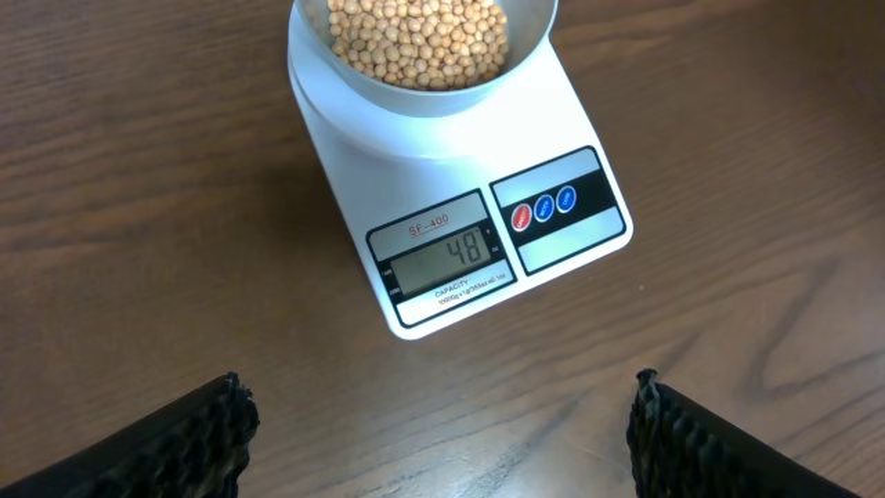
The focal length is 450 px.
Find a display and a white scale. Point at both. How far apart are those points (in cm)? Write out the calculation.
Display: pixel (452, 255), depth ~ 24.2 cm
White scale: pixel (477, 192), depth ~ 24.8 cm
Gap in the image plane ~ 3.7 cm
Depth gap = 24.8 - 24.2 = 0.6 cm
Distance = sqrt(gap in the image plane**2 + depth gap**2) = sqrt(3.7**2 + 0.6**2) = 3.7 cm
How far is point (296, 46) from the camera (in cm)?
22.8
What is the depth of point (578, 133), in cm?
26.0
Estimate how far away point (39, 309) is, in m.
0.228
